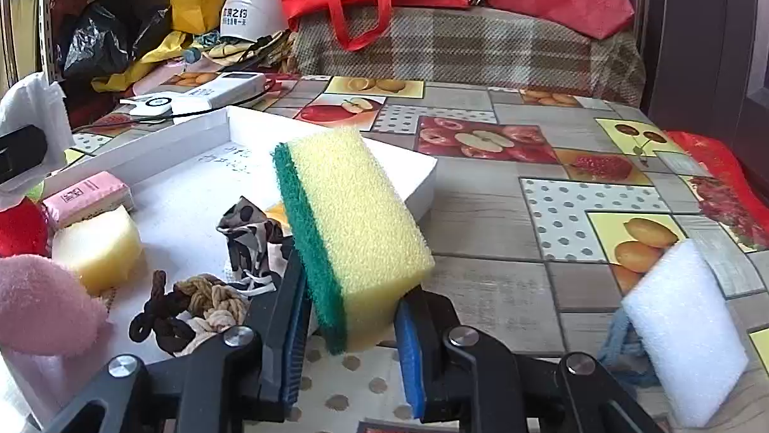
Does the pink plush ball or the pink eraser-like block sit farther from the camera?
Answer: The pink eraser-like block
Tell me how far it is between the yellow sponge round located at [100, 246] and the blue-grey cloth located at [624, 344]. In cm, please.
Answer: 30.0 centimetres
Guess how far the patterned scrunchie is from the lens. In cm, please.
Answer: 19.5 centimetres
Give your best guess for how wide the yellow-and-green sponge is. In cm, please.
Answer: 3.0 centimetres
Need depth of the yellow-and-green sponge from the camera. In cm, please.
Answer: 9.5 centimetres
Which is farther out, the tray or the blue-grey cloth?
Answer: The tray
